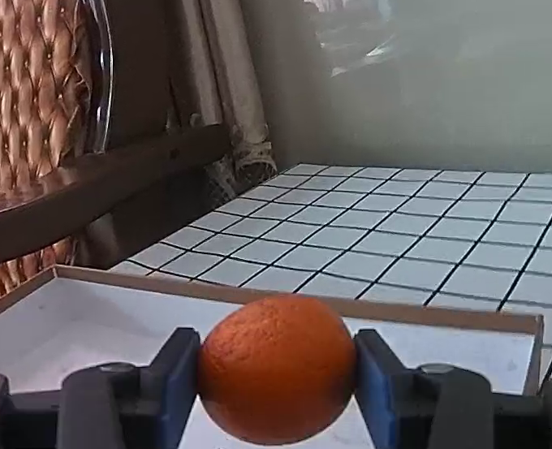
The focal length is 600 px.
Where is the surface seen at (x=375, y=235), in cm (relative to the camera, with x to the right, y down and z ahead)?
(8.0, 0.9, 48.6)

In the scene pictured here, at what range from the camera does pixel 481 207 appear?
1.627 feet

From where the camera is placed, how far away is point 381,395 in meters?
0.101

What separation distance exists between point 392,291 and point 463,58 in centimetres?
30.4

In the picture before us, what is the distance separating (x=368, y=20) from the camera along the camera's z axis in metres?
0.633

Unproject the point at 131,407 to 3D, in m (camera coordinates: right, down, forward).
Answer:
(-0.024, 0.030, 0.095)

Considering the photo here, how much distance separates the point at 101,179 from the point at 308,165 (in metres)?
0.251

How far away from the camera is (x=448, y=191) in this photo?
0.549 m

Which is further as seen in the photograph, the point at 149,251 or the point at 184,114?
the point at 184,114

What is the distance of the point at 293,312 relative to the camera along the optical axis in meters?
0.126

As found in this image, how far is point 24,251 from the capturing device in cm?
51.9

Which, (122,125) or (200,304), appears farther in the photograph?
(122,125)

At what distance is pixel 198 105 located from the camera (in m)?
0.750

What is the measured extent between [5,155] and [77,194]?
0.271 metres

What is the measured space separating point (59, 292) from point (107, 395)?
352 mm

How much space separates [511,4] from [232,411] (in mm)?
536

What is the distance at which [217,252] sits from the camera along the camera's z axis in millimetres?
519

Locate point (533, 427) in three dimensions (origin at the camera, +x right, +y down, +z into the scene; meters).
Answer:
(0.040, 0.032, 0.085)

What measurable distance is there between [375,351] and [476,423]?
40 millimetres

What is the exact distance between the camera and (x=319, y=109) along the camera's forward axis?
0.716m

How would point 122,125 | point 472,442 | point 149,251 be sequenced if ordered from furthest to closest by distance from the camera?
point 122,125 → point 149,251 → point 472,442

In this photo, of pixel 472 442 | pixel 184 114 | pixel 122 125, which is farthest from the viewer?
pixel 184 114

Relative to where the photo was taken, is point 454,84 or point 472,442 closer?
point 472,442
